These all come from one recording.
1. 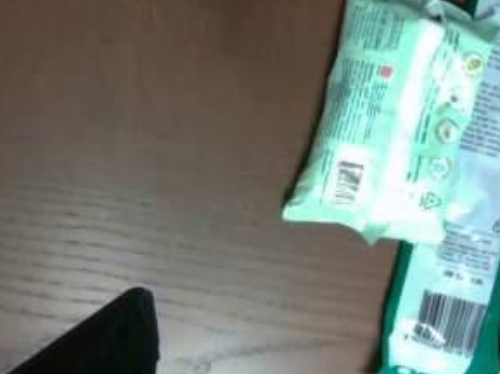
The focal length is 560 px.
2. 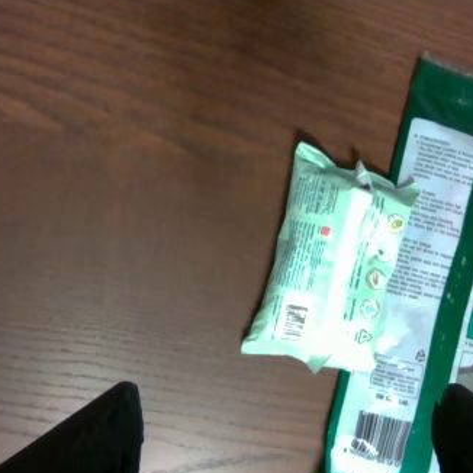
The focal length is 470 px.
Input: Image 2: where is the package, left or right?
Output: Right.
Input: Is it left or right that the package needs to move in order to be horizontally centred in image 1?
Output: Left.
